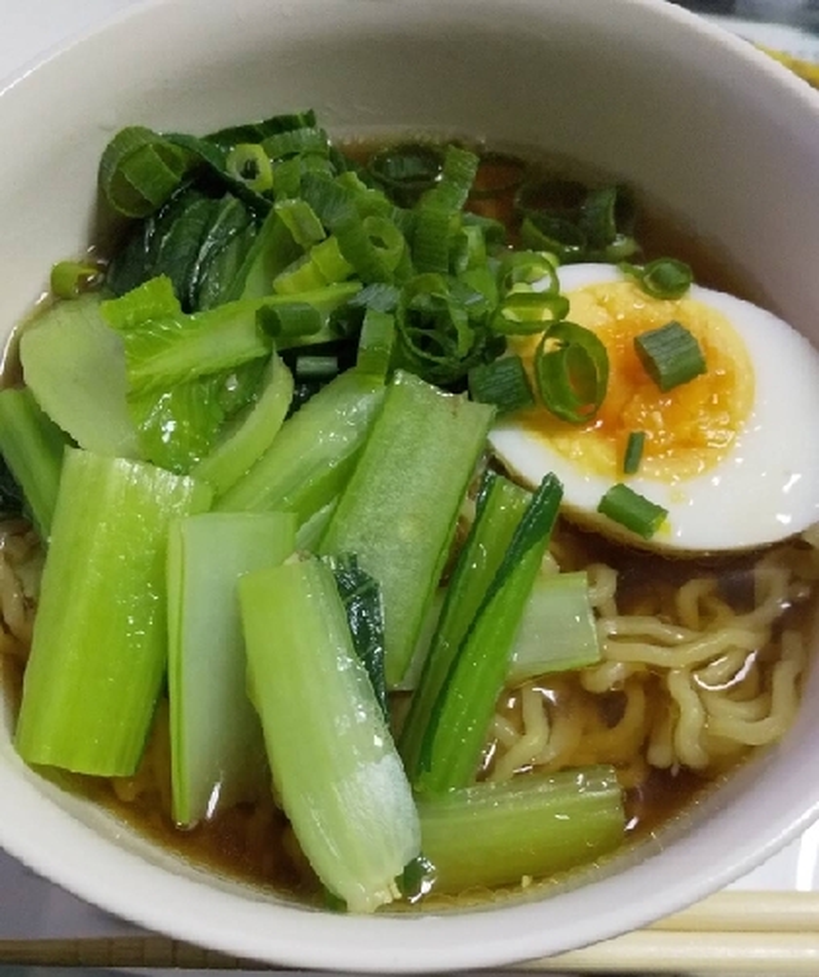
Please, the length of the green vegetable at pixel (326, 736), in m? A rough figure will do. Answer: I'd guess 0.05 m.
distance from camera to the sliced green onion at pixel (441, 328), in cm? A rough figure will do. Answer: 25 cm, roughly.
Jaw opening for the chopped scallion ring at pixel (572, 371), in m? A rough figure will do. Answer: Close to 0.01 m.
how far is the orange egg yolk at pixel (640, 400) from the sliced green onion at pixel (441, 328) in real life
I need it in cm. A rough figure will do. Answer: Straight line: 3 cm.
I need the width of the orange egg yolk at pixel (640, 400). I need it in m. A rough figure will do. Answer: I'd say 0.04 m.
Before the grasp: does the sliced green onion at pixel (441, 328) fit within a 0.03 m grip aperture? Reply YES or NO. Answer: YES
